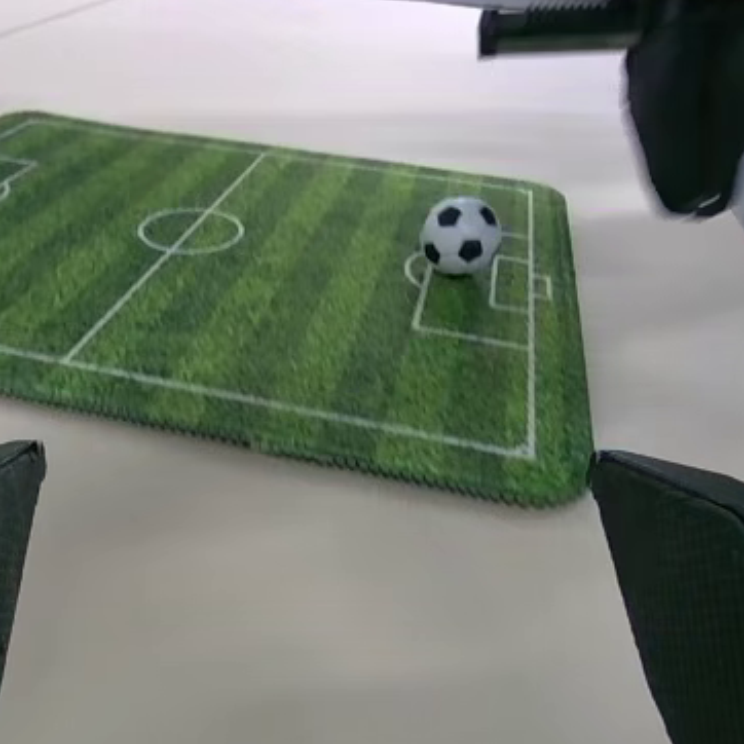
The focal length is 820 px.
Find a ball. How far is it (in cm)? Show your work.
Pixel: (461, 237)
Edge pixels: (420, 235), (502, 235)
Apparent size = 502 - 420 = 82 px
Actual size ≈ 2.4 cm
Distance = focal length · actual size / apparent size = 820 · 2.4 / 82 = 24.0 cm
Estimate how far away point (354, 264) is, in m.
0.241
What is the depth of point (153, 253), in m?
0.239
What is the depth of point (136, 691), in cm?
11.8
